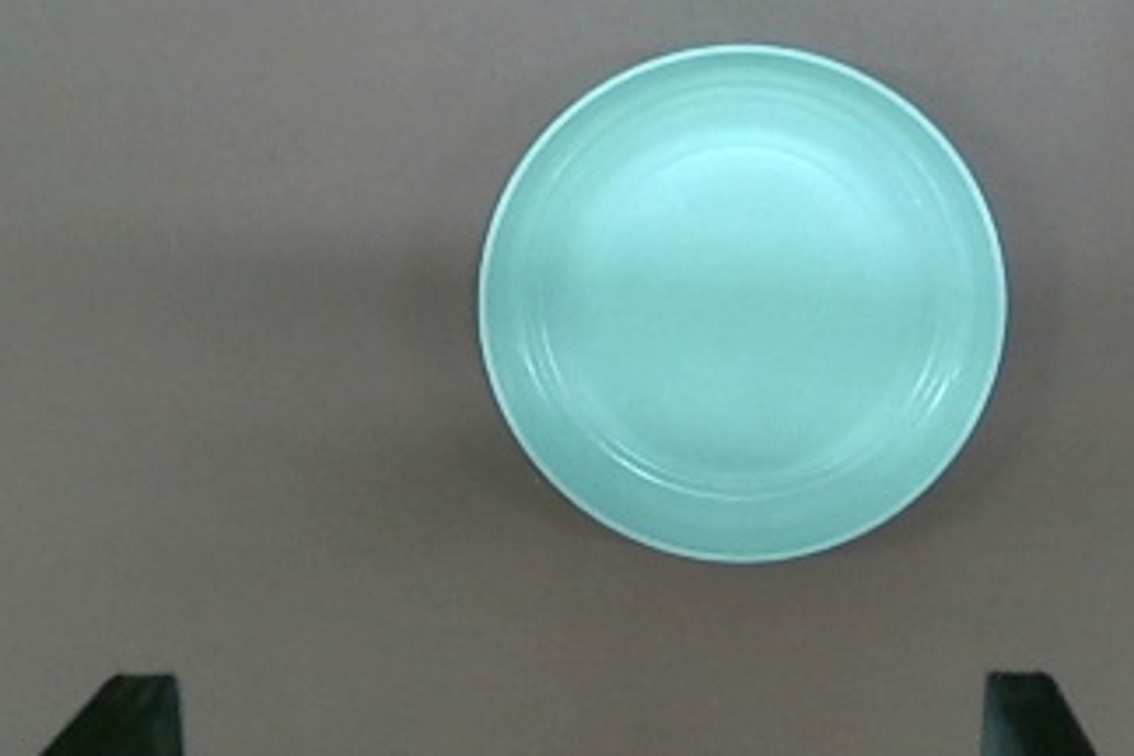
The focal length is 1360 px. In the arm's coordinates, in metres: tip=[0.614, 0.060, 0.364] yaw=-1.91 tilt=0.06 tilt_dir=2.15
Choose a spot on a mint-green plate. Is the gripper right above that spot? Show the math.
Mint-green plate: pixel (743, 260)
Where the gripper would land: (678, 225)
Gap right in the image: about 0.024 m
Gap up in the image: about -0.015 m
Image right, in the arm's axes = (cos(yaw), sin(yaw)) = (cos(-1.91), sin(-1.91)) = (-0.333, -0.943)
Image up, in the arm's axes = (-sin(yaw), cos(yaw)) = (0.943, -0.333)
Move = gap right * image right + gap up * image up = 0.024 * (-0.333, -0.943) + (-0.015) * (0.943, -0.333) = (-0.022, -0.018) m
Target = tip + move = (0.614, 0.060) + (-0.022, -0.018) = (0.592, 0.042) m
Length of the move = sqrt((-0.022)^2 + (-0.018)^2) = 0.028 m
Lined up (within 0.02 m)? 0.028 >= 0.02, so no
